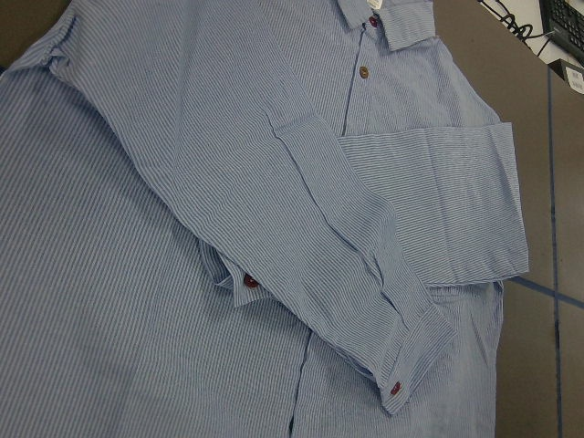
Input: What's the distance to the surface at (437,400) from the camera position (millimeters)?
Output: I'd say 428 millimeters.
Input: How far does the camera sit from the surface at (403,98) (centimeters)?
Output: That's 48 centimeters.
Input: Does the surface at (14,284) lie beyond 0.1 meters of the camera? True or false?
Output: true
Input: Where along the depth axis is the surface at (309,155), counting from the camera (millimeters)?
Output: The camera is 388 millimeters from the surface at (309,155).
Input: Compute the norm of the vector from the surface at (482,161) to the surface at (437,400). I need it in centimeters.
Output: 30 centimeters or so.
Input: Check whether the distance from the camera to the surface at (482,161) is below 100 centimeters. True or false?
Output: true
